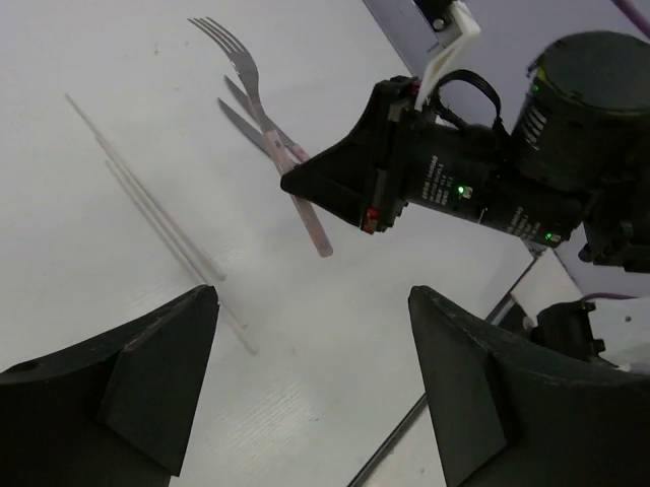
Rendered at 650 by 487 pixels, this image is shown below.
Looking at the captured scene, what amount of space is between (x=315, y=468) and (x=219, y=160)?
0.33m

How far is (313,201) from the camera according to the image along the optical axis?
1.030 feet

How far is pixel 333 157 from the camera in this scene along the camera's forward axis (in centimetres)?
28.9

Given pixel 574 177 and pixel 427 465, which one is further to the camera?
pixel 427 465

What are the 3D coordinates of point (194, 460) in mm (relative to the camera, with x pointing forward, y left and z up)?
(321, 109, -172)

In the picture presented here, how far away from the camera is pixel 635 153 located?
188mm

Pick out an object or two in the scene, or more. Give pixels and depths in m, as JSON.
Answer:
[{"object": "sticks", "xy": [152, 214], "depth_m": 0.377}]

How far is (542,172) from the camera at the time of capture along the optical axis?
0.680 ft

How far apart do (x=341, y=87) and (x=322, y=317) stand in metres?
0.36

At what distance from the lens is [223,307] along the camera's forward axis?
38.1 cm

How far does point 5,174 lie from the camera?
12.75 inches

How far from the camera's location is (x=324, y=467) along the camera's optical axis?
0.38 metres

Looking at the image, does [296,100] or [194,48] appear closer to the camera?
[194,48]

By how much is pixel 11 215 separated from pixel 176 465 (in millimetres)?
307

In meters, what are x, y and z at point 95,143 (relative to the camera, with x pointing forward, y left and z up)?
(0.373, 0.220, 0.100)

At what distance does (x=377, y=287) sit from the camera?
493 mm

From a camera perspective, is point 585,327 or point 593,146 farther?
point 585,327

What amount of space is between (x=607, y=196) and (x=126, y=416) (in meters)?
0.27
